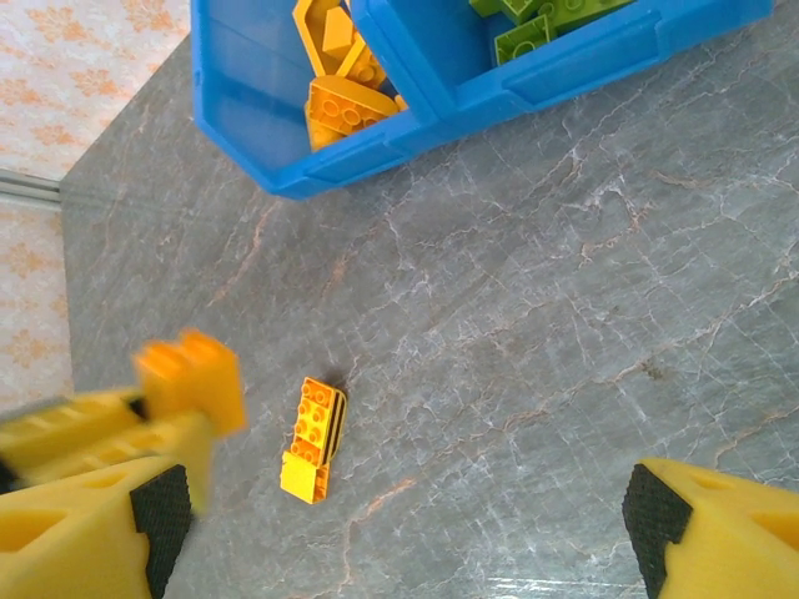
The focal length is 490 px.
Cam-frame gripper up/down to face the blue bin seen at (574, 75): up
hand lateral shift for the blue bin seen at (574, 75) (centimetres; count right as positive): 8.6
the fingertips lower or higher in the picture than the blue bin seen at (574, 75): lower
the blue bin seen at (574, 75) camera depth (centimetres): 24.5
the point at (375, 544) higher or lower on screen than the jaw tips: lower
